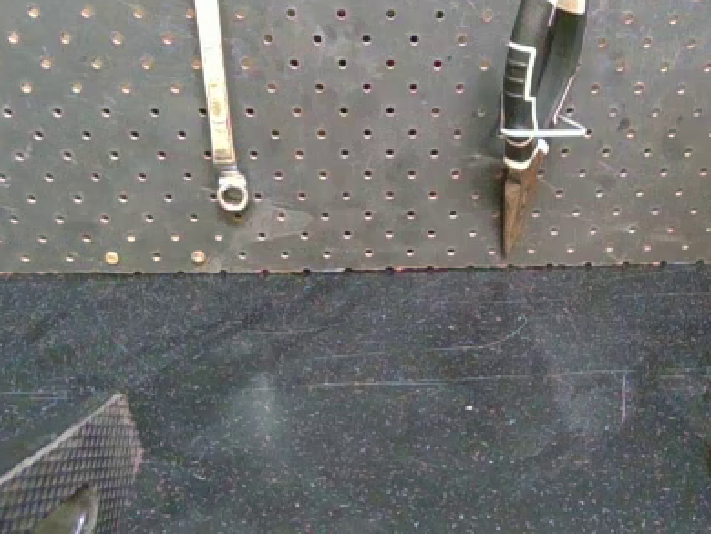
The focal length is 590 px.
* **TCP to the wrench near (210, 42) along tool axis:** 237 millimetres
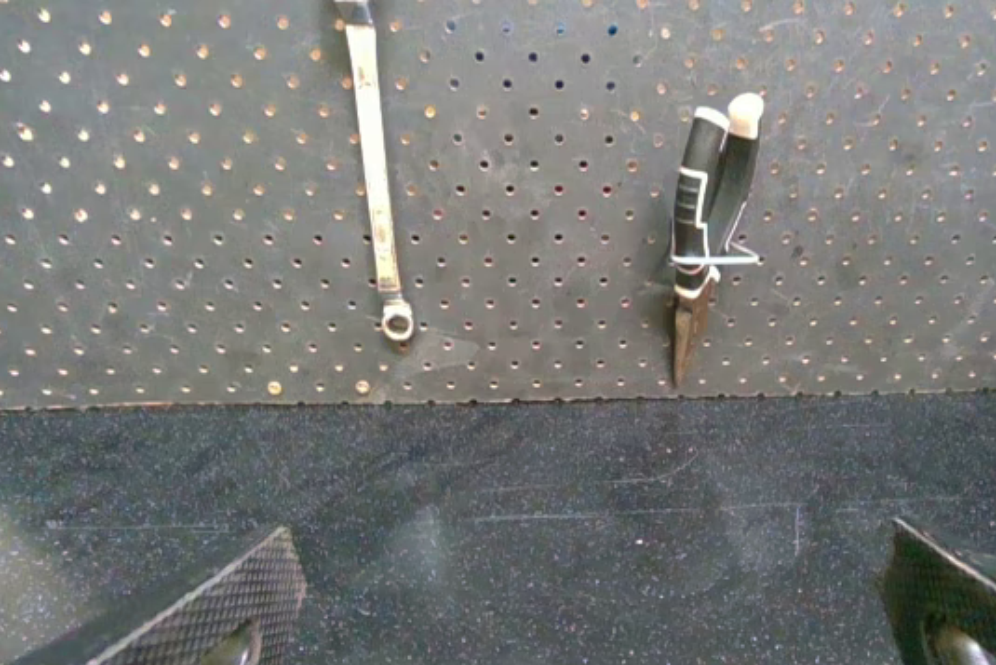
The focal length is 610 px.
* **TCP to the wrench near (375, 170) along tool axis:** 237 millimetres
